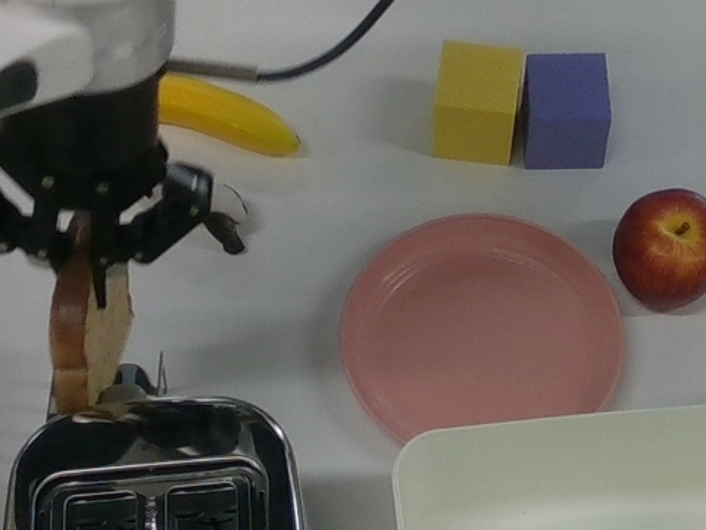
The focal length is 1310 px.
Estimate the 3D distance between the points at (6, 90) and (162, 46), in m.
0.074
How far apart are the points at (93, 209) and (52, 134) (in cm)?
7.0
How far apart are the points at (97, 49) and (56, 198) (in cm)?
11.9
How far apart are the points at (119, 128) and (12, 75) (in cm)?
7.3
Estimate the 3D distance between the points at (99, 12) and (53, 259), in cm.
19.0
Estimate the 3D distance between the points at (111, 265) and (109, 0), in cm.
19.2
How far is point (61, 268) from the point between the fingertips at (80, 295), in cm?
2.9
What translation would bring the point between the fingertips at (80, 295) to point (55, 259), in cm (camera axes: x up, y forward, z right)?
1.5, -4.1, -0.1
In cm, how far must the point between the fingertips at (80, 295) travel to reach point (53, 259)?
4.4
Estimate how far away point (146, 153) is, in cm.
63.7
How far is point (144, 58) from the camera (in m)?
0.568
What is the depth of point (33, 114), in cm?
58.0
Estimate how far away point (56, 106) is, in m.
0.576
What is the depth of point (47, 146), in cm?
59.5
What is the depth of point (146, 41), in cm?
56.3
